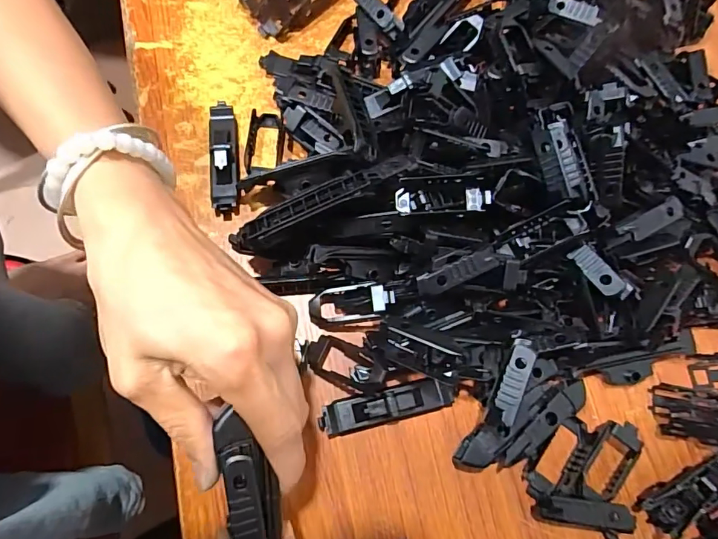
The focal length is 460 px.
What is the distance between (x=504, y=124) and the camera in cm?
31.3

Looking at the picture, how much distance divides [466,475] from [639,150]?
216mm

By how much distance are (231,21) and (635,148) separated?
0.289m

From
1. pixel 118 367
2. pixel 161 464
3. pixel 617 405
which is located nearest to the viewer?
pixel 118 367

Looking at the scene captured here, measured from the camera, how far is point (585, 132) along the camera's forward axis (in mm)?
266

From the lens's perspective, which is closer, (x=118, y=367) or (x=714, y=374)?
(x=118, y=367)

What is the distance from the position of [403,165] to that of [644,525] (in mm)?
244

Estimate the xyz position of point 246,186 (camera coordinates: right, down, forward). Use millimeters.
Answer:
(-72, -52, 284)

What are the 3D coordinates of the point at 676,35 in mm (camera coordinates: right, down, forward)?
(228, -169, 342)

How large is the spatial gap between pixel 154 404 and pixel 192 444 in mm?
22

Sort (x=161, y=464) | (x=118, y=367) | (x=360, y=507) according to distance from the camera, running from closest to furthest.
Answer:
1. (x=118, y=367)
2. (x=360, y=507)
3. (x=161, y=464)

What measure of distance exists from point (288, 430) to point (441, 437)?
130 millimetres

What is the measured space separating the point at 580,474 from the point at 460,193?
17.1cm

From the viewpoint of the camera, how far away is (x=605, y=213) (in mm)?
271

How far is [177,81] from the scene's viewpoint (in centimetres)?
32.1

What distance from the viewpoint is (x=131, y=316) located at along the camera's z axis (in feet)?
0.524

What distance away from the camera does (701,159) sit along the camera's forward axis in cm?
29.4

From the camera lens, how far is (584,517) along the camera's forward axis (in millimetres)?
241

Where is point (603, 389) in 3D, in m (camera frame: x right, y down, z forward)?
(0.148, 0.073, 0.283)

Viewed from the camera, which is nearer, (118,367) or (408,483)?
(118,367)

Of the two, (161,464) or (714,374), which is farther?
(161,464)

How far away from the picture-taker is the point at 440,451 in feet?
0.873

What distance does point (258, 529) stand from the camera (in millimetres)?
175
